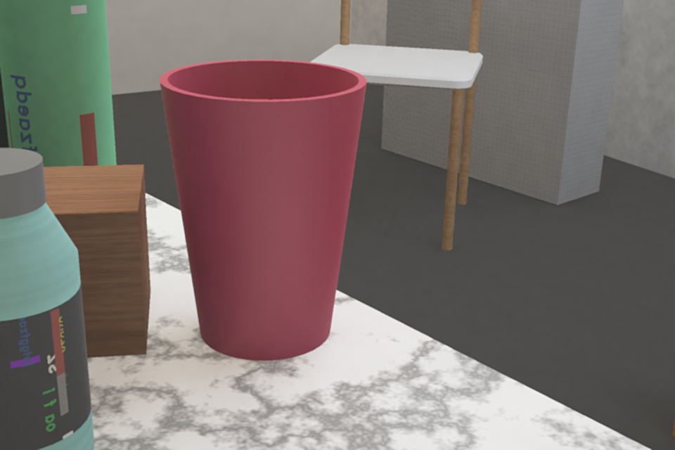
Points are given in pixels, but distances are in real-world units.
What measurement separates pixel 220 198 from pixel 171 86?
0.045 m

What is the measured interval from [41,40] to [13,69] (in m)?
0.022

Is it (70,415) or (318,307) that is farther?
(318,307)

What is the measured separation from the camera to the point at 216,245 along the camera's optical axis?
34.6 centimetres

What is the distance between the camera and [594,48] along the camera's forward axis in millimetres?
2635

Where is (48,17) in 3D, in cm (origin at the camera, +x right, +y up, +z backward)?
(-13.6, 9.8, -42.4)

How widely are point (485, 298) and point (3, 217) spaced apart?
1918 mm

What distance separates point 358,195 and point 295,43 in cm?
185.2

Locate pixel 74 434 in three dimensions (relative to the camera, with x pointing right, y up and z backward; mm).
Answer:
(-85, -68, -289)

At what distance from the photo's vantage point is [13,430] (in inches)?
10.79

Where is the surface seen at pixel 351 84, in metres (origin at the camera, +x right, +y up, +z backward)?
(0.006, 0.057, -0.365)

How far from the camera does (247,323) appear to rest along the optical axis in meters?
0.357

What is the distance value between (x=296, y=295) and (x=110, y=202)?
8.2cm

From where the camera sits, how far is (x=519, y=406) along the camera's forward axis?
0.337 metres

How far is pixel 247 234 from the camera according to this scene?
33.9cm

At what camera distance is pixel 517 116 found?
9.139ft

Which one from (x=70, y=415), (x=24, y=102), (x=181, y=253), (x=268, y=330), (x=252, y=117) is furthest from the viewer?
(x=181, y=253)

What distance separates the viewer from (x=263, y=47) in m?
4.353

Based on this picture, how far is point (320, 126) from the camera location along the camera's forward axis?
32.7cm

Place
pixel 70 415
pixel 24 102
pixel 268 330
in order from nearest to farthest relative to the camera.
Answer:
pixel 70 415, pixel 268 330, pixel 24 102

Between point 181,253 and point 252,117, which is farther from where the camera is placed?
point 181,253

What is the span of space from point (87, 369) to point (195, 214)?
7.7 centimetres
